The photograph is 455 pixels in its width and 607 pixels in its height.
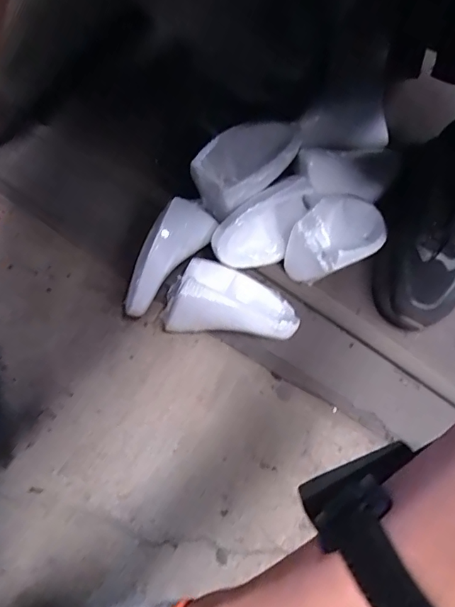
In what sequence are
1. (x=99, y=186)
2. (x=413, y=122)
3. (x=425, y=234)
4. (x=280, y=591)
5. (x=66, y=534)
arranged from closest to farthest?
(x=280, y=591)
(x=66, y=534)
(x=425, y=234)
(x=99, y=186)
(x=413, y=122)

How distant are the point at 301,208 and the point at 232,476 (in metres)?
0.337

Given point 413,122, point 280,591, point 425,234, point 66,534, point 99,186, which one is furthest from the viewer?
point 413,122

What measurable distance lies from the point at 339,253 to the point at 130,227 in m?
0.276

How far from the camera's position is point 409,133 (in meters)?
0.680

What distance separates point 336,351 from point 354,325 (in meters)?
0.044

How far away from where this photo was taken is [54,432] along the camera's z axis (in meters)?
0.520

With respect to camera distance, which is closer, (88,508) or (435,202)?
(88,508)

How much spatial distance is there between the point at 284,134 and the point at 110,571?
543 millimetres

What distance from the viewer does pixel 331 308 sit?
587 millimetres

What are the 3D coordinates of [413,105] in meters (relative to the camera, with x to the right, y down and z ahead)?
(0.269, -0.287, 0.670)

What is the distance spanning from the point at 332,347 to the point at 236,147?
10.86 inches

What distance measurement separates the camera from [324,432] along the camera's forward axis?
0.531 metres

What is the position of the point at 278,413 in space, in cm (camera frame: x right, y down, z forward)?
(5.9, 12.8, 53.7)

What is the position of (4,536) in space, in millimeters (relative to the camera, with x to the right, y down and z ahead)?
(-231, 242, 481)

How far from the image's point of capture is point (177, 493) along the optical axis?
1.639ft

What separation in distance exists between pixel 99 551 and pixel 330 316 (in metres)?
0.371

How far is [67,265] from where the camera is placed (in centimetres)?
59.5

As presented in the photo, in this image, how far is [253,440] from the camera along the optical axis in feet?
1.716

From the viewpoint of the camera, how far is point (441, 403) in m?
0.535

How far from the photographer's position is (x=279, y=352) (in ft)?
1.848

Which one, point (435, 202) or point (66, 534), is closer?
point (66, 534)
